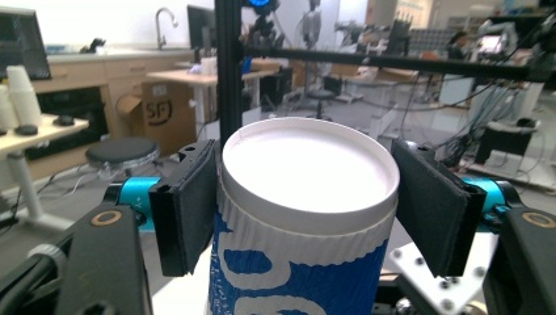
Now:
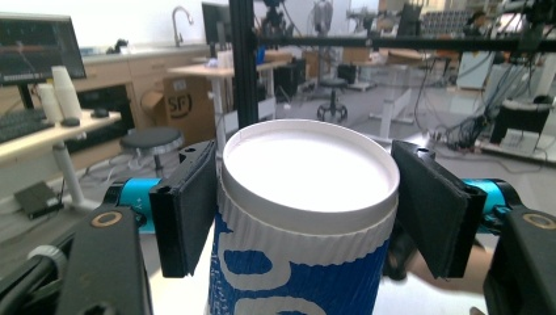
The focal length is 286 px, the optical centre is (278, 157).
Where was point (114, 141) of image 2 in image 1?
[83, 148]
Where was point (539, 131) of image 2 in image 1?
[522, 154]
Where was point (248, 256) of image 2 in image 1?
on the gripper
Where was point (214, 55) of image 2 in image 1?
[198, 61]
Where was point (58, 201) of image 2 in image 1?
[11, 215]
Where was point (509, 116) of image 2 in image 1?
[493, 137]
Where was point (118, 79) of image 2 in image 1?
[92, 81]
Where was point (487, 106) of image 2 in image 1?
[471, 126]
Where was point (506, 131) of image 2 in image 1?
[491, 152]
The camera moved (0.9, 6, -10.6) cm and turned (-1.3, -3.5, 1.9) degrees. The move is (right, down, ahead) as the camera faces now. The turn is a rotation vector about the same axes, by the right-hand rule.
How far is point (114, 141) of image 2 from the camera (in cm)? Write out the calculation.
Same point in image 1: (83, 148)
Lens distortion: small
With the camera's turn undone = (83, 148) rotated by (1.3, 3.5, -1.9) degrees = (107, 148)
Parallax in x = 107 - 114 = -7 px, too small to triangulate
Depth: about 253.4 cm
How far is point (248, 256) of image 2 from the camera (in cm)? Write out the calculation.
Same point in image 1: it moves with the camera, so can't triangulate
Depth: about 8.0 cm
